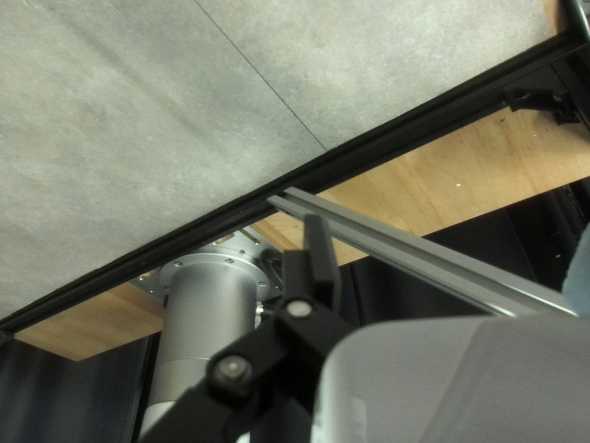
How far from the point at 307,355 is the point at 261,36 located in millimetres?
237

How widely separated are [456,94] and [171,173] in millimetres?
222

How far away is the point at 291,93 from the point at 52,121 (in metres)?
0.180

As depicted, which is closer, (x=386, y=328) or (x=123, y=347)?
(x=386, y=328)

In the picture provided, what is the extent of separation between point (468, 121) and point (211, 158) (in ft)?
0.614

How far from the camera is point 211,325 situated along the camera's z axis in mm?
419

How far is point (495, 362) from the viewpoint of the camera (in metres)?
0.076

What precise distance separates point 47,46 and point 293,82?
0.161 meters

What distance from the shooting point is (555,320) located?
87 millimetres

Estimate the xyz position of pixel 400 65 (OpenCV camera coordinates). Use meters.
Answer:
(0.066, -0.100, 0.288)

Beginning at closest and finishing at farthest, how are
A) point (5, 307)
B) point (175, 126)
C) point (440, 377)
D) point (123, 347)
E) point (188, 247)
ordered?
point (440, 377) → point (175, 126) → point (188, 247) → point (5, 307) → point (123, 347)

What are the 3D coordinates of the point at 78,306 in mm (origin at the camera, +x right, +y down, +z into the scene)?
(-269, 106, 530)

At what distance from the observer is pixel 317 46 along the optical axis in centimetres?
27.8

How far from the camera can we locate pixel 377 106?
1.025ft

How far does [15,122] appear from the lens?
31.9cm

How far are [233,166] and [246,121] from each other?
4.7 cm

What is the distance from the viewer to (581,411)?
0.223 feet

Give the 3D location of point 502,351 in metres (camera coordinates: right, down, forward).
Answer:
(0.035, 0.022, 0.078)

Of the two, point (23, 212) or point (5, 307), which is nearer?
point (23, 212)

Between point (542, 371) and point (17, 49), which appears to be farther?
point (17, 49)

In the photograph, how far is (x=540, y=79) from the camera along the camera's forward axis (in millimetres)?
271

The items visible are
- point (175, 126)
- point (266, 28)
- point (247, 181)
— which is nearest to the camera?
point (266, 28)

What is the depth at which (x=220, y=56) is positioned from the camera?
28.2cm
